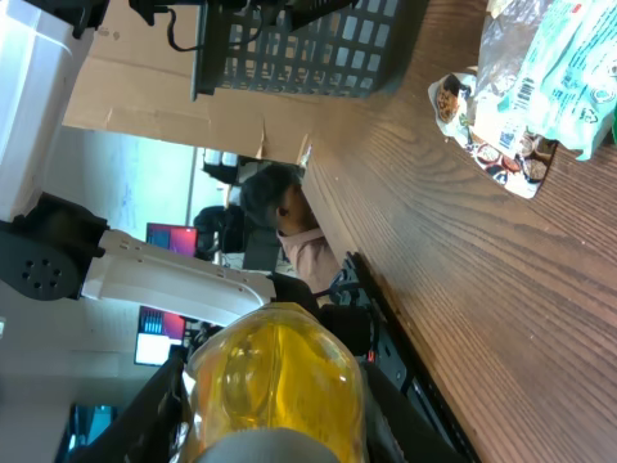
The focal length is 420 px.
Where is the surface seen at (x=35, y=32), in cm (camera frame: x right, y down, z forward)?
(-20.5, -15.0, 29.8)

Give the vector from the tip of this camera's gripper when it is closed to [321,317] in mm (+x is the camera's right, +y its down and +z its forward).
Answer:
(21, 68, 409)

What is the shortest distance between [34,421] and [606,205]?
14.975ft

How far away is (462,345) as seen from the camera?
40.1 cm

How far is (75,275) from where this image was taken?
0.379m

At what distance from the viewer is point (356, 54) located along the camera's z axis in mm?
542

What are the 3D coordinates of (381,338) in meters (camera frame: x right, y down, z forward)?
(0.086, 0.128, 0.504)

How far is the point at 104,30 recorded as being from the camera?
798mm

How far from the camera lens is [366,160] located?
0.678m

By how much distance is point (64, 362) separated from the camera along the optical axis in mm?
3524

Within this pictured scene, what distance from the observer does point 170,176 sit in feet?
11.175

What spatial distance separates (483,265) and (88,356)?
396.8 centimetres

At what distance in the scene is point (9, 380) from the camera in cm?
343.8

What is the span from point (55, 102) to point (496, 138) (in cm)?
36.3

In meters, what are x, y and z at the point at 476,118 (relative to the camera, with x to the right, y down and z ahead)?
(0.144, -0.097, 0.366)

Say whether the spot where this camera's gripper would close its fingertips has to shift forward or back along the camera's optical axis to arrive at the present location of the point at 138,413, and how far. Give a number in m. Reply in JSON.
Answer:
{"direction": "back", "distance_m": 0.027}

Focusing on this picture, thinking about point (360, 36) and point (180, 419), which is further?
point (360, 36)

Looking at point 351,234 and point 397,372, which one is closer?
point 397,372

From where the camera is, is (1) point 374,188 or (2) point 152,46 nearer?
(1) point 374,188

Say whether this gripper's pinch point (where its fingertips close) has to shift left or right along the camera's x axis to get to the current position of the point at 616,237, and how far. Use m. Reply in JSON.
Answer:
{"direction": "right", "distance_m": 0.202}

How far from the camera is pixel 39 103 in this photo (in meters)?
0.322

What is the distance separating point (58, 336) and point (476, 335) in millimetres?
3913

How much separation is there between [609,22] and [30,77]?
15.81 inches

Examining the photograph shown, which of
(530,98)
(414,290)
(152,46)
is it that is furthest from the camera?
(152,46)

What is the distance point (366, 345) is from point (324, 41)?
38.1cm

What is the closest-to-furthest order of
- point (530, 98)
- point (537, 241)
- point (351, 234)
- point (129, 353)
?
point (530, 98)
point (537, 241)
point (351, 234)
point (129, 353)

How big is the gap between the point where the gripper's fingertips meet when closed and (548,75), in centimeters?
28.6
